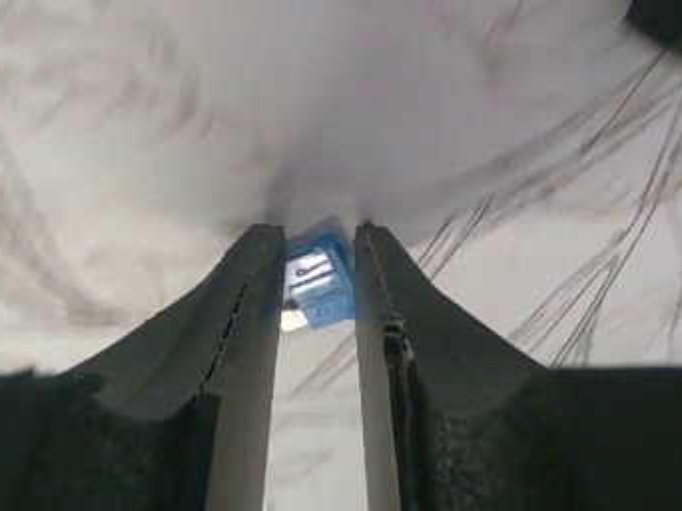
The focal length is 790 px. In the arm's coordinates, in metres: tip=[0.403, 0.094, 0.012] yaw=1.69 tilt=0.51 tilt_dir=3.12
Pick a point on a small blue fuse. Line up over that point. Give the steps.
Small blue fuse: at (320, 268)
Going straight down, the gripper lands at: (298, 236)
Gap right in the image ≈ 0.004 m
Gap up in the image ≈ -0.008 m
Image right, in the arm's axes = (cos(yaw), sin(yaw)) = (cos(1.69), sin(1.69)) = (-0.119, 0.993)
Image up, in the arm's axes = (-sin(yaw), cos(yaw)) = (-0.993, -0.119)
Move = gap right × image right + gap up × image up = 0.004 × (-0.119, 0.993) + (-0.008) × (-0.993, -0.119) = (0.007, 0.005) m
Target = tip + move = (0.403, 0.094) + (0.007, 0.005) = (0.410, 0.099) m
Distance to move = √(0.007² + 0.005²) = 0.009 m
Already lined up (within 0.02 m)? 0.009 < 0.02, so yes
